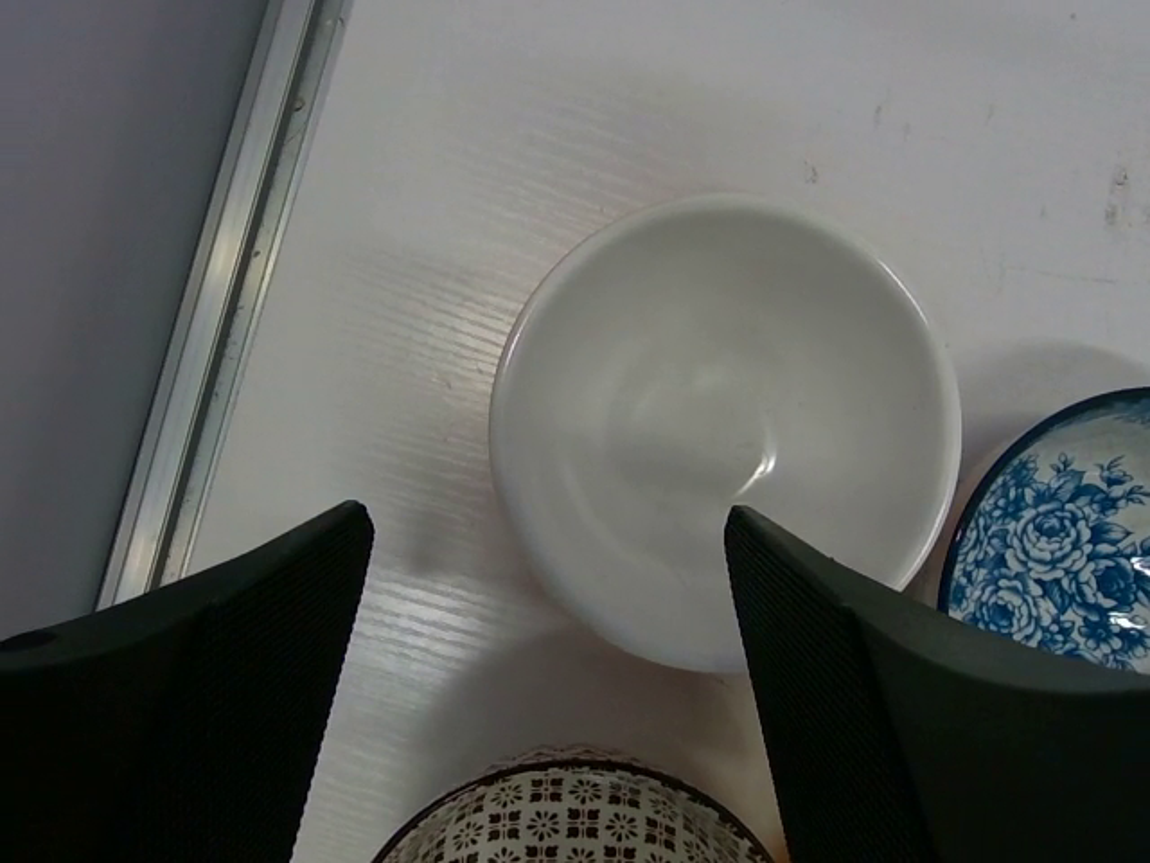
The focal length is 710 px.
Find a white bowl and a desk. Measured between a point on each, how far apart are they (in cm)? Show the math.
White bowl: pixel (719, 414), depth ≈ 22.8 cm
Desk: pixel (541, 108), depth ≈ 22.6 cm
Gap across the image ≈ 11.4 cm
Depth gap = 22.8 - 22.6 = 0.2 cm
Straight-line distance = sqrt(gap across the image^2 + depth gap^2) = sqrt(11.4^2 + 0.2^2) = 11.4 cm
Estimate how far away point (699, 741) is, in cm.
22.8
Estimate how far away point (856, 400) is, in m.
0.206
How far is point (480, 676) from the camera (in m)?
0.225
